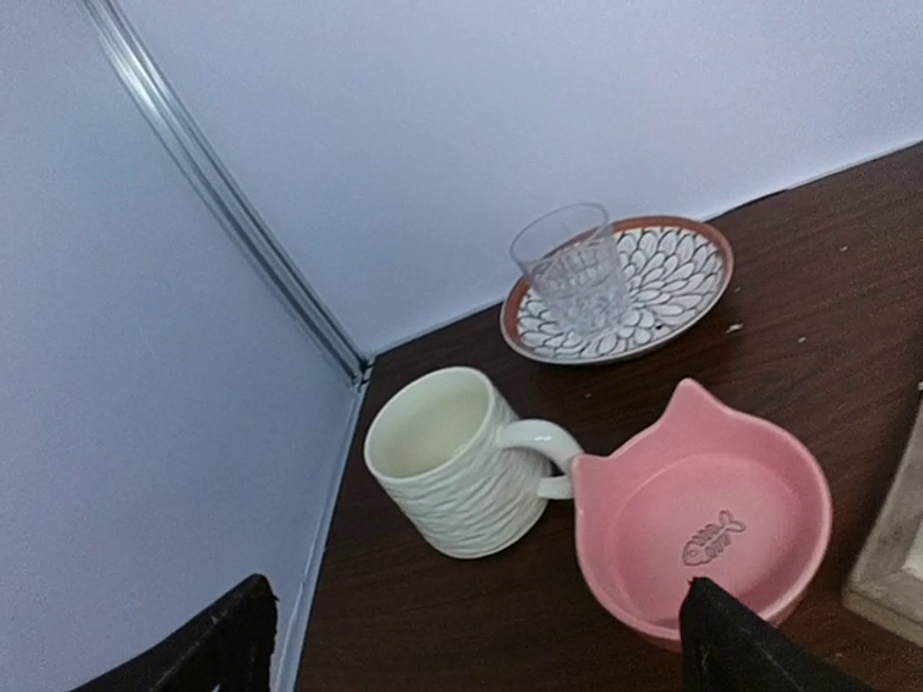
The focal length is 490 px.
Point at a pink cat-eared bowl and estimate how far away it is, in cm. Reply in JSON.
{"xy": [713, 493], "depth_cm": 24.1}
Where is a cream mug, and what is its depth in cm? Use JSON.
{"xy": [456, 460], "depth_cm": 25.4}
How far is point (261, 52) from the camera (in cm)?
39.9
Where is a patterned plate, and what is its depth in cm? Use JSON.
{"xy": [678, 260], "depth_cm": 40.9}
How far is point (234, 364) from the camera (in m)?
0.433
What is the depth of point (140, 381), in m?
0.323
